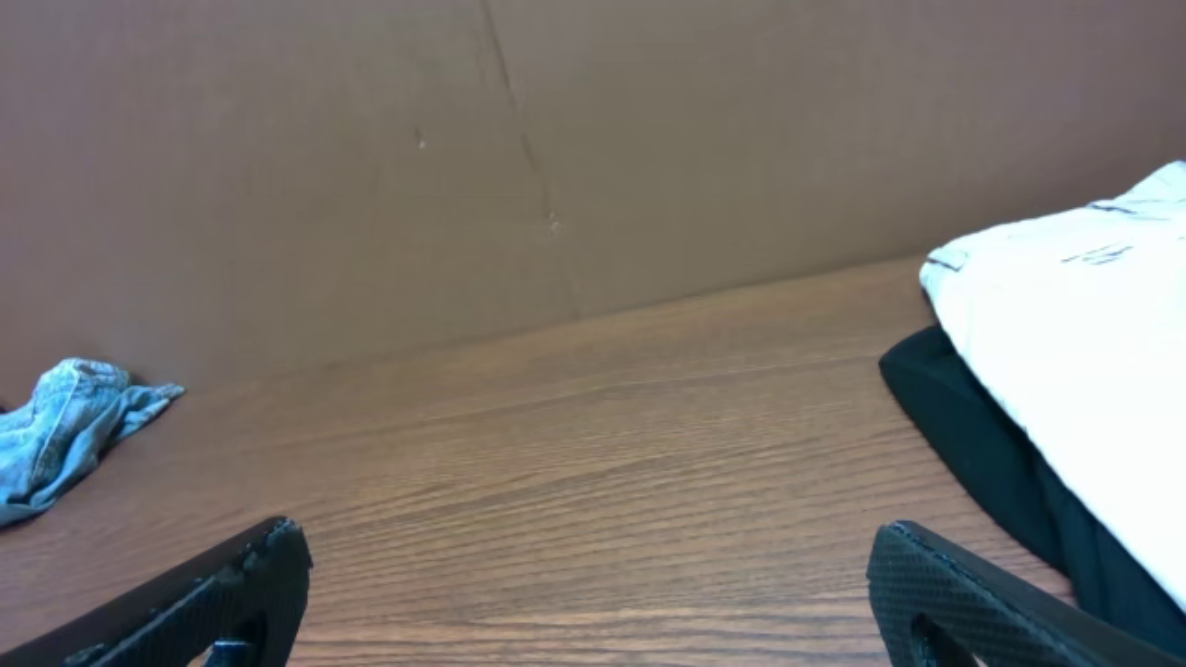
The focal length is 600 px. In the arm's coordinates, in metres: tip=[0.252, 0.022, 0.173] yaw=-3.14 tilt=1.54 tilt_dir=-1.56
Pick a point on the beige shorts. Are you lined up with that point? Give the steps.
Beige shorts: pixel (1094, 278)
Going straight down, the gripper lands: below the picture
Gap right in the picture ≈ 0.301 m
Gap up in the picture ≈ 0.297 m
Picture right, in the arm's axes = (cos(yaw), sin(yaw)) = (cos(-3.14), sin(-3.14)) = (-1.000, -0.002)
Picture up, in the arm's axes = (-sin(yaw), cos(yaw)) = (0.002, -1.000)
Move = gap right · picture right + gap up · picture up = 0.301 · (-1.000, -0.002) + 0.297 · (0.002, -1.000) = (-0.300, -0.298) m
Target = tip + move = (0.252, 0.022) + (-0.300, -0.298) = (-0.048, -0.276) m
Length of the move = √((-0.300)² + (-0.298)²) = 0.423 m
Lined up (within 0.02 m)? 0.423 ≥ 0.02, so no
